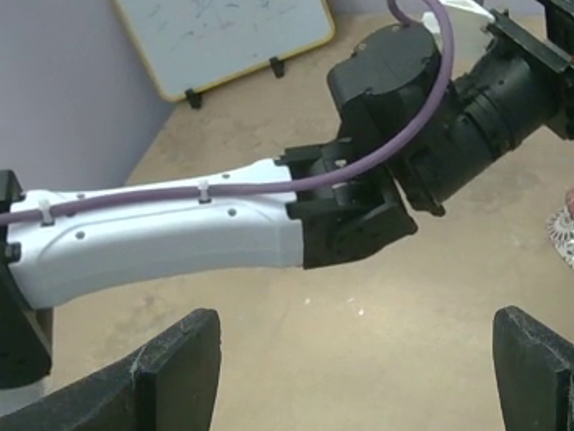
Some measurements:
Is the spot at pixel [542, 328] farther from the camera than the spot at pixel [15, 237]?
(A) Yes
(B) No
(B)
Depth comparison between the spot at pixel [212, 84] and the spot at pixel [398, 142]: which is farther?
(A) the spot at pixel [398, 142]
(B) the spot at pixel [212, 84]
(B)
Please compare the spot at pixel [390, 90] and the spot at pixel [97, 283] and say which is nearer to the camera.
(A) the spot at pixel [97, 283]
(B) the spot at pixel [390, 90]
(B)
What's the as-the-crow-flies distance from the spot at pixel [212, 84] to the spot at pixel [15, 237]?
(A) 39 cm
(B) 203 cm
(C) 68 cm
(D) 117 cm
(C)
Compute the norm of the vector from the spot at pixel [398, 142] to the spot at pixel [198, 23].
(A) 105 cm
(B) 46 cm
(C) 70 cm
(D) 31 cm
(C)
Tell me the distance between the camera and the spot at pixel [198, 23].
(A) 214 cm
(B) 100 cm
(B)
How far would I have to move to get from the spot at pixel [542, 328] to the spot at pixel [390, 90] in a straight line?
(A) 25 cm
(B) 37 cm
(A)
